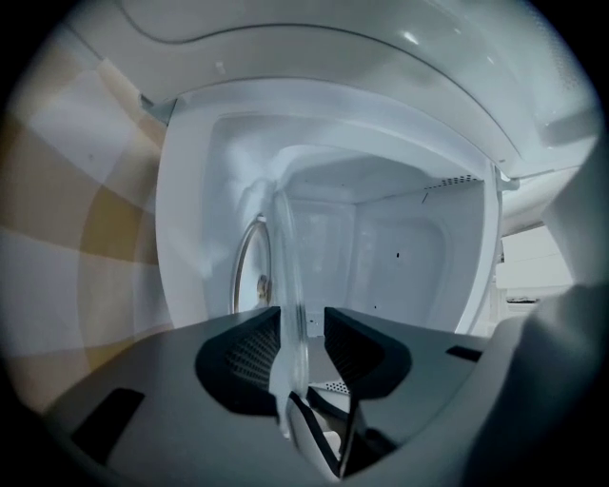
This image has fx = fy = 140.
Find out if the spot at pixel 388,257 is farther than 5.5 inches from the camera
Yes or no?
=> yes
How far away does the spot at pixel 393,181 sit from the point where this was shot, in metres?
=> 0.138
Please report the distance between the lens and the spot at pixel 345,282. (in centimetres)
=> 33.2
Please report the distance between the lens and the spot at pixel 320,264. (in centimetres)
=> 33.2
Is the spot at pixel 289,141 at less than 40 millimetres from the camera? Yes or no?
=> no
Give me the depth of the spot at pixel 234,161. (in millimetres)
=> 72
